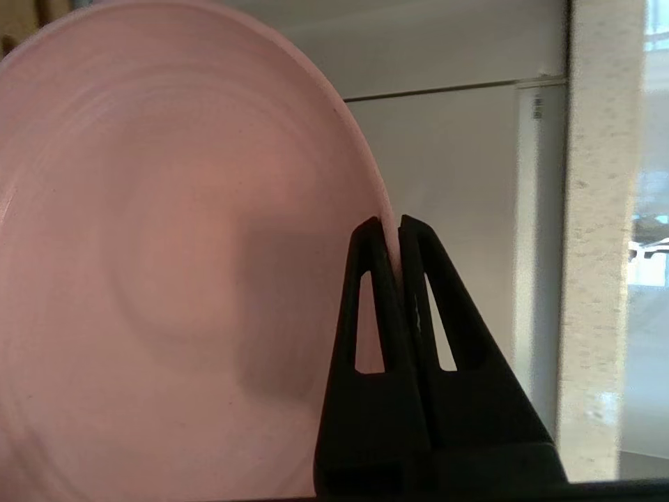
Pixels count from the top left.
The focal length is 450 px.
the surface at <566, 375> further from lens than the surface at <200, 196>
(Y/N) Y
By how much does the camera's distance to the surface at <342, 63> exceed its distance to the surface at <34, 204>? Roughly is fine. 16 cm
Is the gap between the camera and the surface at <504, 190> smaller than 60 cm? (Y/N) Y
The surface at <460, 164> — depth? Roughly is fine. 33 cm
